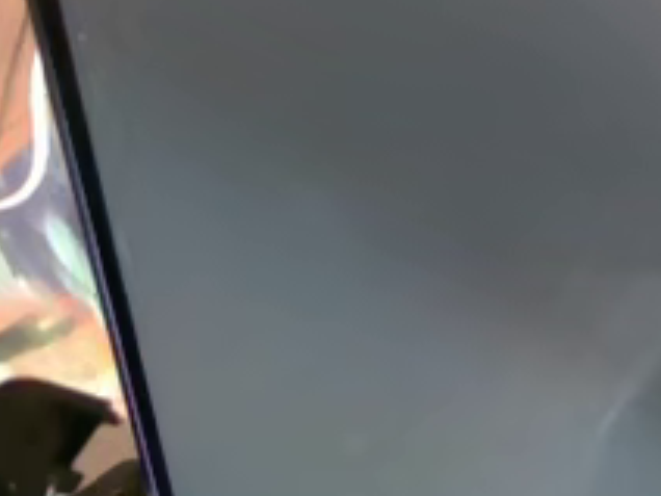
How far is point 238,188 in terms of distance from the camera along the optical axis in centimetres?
7.6

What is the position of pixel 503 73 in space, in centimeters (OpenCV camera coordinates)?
(1.2, -1.2, 6.7)

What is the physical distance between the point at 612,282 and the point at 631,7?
0.02m

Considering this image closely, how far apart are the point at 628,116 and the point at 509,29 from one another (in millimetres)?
10

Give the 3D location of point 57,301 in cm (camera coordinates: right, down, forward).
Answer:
(-32.4, 6.1, 135.6)

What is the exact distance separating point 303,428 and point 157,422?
0.01m

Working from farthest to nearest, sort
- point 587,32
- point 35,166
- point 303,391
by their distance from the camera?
point 35,166 → point 303,391 → point 587,32

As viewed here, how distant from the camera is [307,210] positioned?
0.08 m

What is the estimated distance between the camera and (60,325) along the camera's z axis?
1.38 meters

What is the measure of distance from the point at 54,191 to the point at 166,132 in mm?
1205

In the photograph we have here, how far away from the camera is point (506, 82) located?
0.07 metres

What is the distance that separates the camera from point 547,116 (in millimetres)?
68

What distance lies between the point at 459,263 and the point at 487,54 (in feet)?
0.06

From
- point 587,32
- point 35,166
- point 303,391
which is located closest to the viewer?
point 587,32

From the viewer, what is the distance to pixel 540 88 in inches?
2.62

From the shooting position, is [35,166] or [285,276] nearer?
[285,276]

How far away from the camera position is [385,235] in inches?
2.98

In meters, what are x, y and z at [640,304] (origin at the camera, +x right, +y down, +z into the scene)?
(0.023, 0.004, 0.075)

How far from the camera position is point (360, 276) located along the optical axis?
78 millimetres

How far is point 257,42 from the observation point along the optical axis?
69 mm

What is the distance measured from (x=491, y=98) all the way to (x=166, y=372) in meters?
0.04

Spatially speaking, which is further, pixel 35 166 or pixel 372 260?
pixel 35 166
